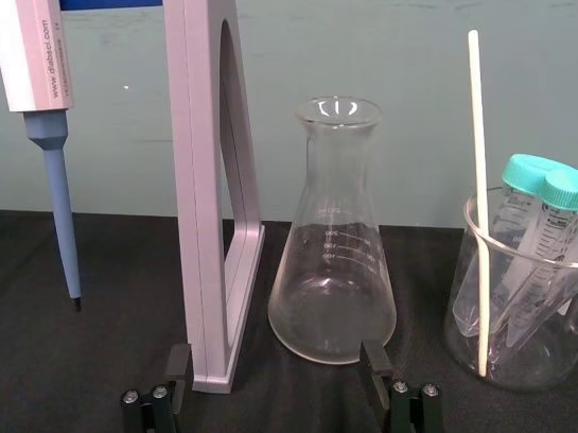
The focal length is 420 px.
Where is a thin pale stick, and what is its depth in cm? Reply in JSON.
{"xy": [482, 183], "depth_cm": 22.9}
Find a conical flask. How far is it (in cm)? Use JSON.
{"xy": [332, 257], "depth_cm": 22.4}
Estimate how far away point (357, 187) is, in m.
0.218
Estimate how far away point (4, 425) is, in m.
0.238
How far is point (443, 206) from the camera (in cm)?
65.1
